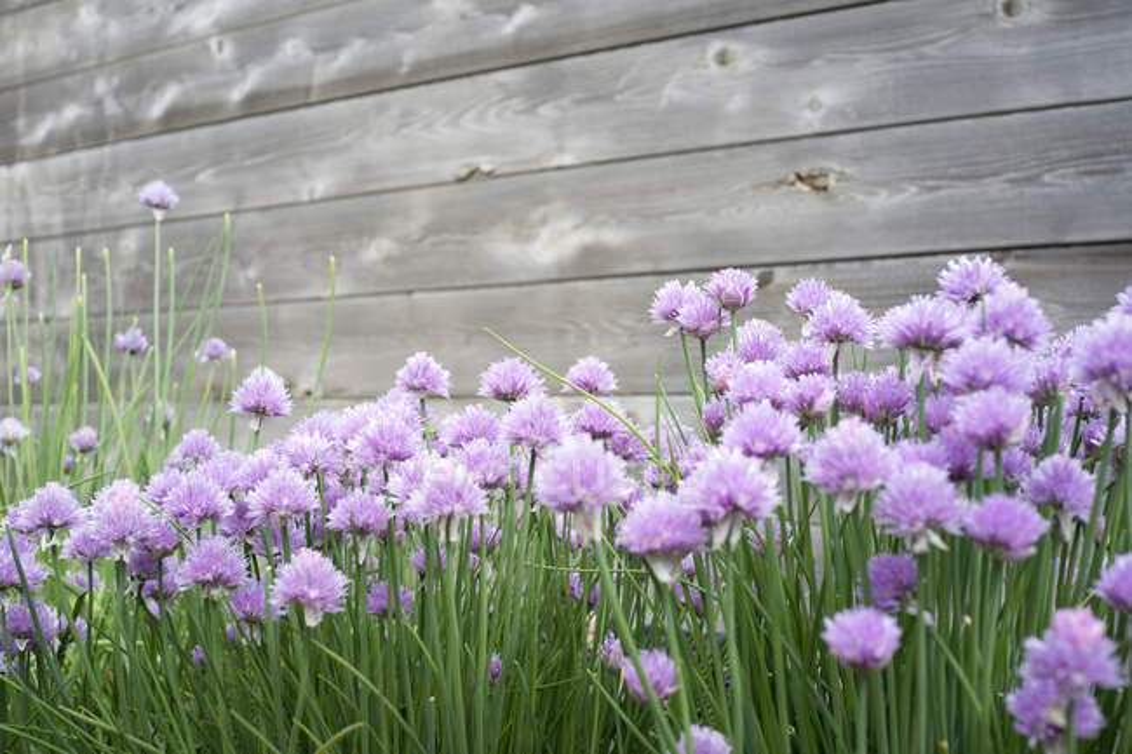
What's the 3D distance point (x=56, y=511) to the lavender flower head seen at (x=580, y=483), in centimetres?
35.5 cm
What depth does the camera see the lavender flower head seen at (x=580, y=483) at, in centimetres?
44.8 cm
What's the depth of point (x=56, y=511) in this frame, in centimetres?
66.3 cm
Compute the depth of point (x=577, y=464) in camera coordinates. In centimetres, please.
45.2 cm
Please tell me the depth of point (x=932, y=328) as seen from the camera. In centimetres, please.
49.9 cm
